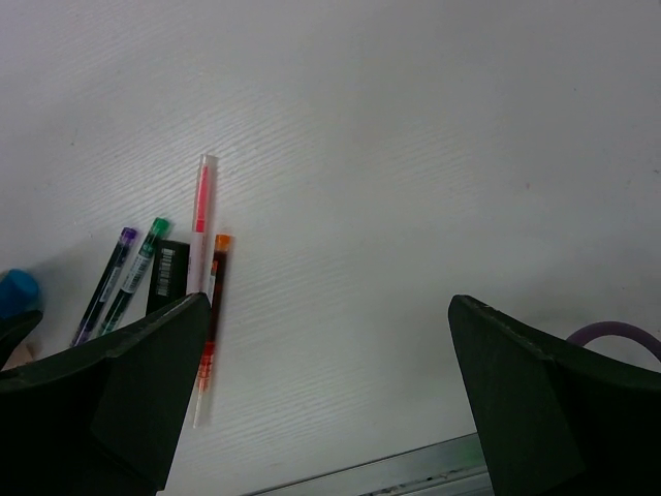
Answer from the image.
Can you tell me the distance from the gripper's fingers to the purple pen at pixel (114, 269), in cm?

21.0

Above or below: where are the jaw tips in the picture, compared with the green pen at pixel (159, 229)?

below

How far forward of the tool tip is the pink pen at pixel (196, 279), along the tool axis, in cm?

8.5

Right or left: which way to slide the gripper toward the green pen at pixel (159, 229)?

left

